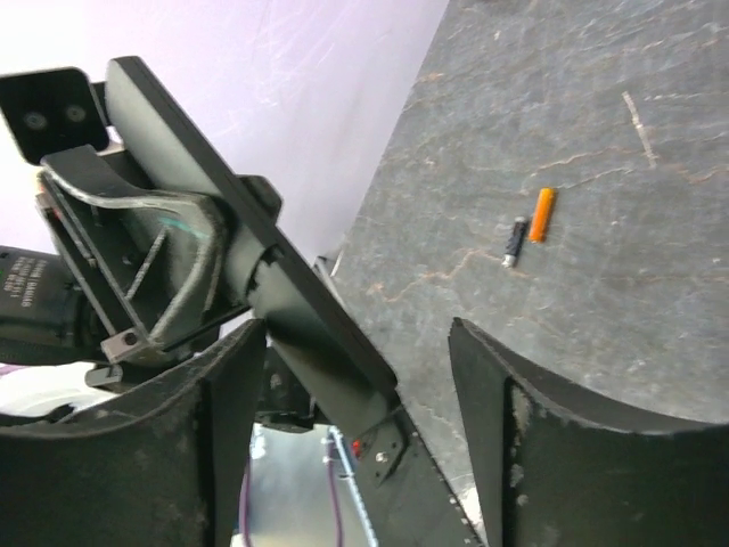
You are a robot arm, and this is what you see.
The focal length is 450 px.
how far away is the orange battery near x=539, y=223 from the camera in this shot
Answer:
35.0 cm
